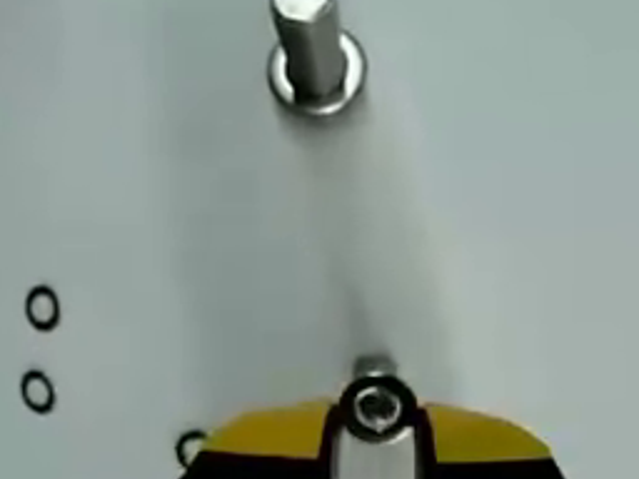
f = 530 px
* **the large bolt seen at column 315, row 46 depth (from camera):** 15 centimetres.
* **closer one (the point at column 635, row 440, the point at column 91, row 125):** The point at column 635, row 440.
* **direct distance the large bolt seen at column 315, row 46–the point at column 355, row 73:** 4 centimetres.
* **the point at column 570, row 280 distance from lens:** 18 centimetres.
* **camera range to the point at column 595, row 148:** 19 centimetres.
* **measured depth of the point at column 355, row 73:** 18 centimetres.
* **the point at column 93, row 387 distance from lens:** 19 centimetres.
